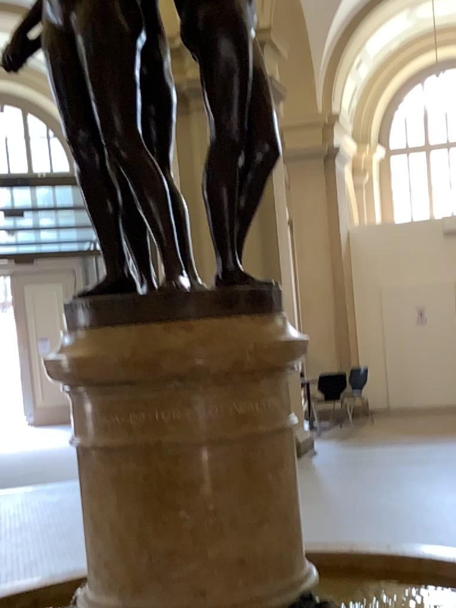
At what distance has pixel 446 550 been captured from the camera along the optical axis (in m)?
2.56

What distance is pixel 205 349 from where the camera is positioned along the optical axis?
67.3 inches

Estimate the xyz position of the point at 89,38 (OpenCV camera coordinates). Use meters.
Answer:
(-0.25, -0.48, 1.79)

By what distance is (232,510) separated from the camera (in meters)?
1.75

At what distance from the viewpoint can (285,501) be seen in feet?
6.08

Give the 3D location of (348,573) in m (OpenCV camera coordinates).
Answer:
(0.33, 0.74, 2.56)

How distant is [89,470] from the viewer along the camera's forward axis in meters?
1.79

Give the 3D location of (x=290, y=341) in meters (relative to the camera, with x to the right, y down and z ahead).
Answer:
(0.12, 0.07, 1.87)

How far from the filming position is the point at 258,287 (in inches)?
73.3

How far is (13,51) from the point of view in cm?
207

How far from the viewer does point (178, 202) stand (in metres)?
1.85

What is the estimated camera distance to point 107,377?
1727 millimetres
